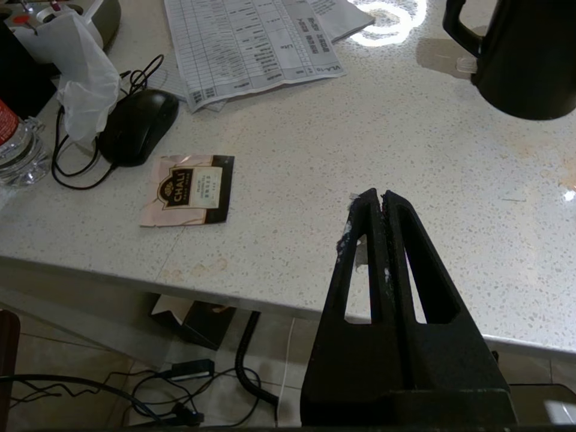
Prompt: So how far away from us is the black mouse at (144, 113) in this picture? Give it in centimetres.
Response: 44.2 centimetres

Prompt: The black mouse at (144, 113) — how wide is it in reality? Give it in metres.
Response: 0.060 metres

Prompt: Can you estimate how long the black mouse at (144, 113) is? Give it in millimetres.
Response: 107 millimetres

